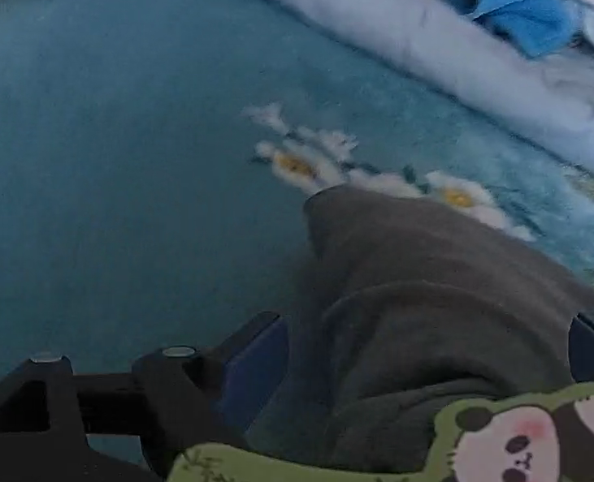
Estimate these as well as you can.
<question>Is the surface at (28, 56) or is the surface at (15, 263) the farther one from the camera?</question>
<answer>surface at (28, 56)</answer>
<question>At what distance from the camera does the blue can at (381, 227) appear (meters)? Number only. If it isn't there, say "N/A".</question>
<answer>N/A</answer>
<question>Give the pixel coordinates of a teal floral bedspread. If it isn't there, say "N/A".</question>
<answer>(22, 136)</answer>
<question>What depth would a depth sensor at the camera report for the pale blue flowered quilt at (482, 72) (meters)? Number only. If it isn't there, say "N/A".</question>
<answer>0.554</answer>
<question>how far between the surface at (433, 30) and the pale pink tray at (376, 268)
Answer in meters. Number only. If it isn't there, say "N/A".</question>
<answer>N/A</answer>
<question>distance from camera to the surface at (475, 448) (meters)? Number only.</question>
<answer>0.063</answer>
